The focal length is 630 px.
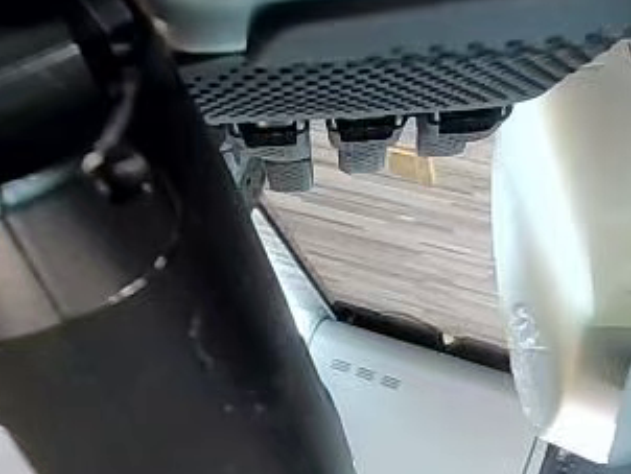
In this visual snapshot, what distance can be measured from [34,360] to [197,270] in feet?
0.06

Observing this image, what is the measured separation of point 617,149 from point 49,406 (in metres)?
0.25

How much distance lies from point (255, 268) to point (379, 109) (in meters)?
0.03

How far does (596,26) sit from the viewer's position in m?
0.06

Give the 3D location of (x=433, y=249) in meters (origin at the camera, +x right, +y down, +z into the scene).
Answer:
(0.255, 0.028, 1.362)

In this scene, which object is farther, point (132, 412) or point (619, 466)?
point (619, 466)

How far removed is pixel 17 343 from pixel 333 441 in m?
0.04

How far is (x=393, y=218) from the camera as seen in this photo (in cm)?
131.1

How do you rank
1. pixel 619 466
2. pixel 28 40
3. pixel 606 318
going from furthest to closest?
1. pixel 606 318
2. pixel 619 466
3. pixel 28 40

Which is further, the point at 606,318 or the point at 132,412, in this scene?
the point at 606,318

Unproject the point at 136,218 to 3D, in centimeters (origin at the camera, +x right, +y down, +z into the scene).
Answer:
(-1.6, -0.2, 5.8)

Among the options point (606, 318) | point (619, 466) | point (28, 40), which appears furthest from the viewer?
point (606, 318)

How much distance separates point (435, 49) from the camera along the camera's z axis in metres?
0.07

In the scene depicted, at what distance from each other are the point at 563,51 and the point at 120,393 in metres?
0.06

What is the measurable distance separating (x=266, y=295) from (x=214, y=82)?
2.4cm

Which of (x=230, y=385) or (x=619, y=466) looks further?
(x=619, y=466)

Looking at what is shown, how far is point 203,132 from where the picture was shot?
0.06 m

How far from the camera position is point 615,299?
0.24m

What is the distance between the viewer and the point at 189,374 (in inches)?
2.56

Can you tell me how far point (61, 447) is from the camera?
0.215ft

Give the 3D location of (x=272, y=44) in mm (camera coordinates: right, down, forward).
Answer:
(-4, -18, 64)

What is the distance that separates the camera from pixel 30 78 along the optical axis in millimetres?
52

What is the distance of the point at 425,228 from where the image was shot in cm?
130.3
